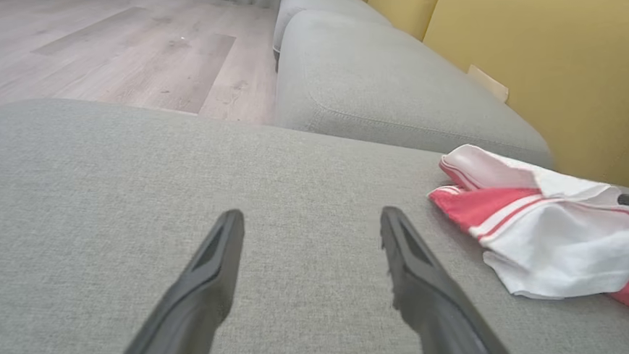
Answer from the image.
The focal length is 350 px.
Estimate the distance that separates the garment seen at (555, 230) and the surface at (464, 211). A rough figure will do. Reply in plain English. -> Straight-line distance, the garment seen at (555, 230) to the surface at (464, 211): 7 centimeters.
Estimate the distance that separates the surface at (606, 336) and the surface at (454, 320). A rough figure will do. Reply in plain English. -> Straight-line distance, the surface at (606, 336) to the surface at (454, 320): 27 centimeters.
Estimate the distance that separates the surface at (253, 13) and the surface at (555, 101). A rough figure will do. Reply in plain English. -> Straight-line distance, the surface at (253, 13) to the surface at (555, 101): 277 centimeters.
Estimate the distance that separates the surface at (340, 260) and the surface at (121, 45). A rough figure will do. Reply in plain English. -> Straight-line distance, the surface at (340, 260) to the surface at (121, 45): 184 centimeters.
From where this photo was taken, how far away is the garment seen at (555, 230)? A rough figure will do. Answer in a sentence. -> The range from the camera to the garment seen at (555, 230) is 27 centimeters.
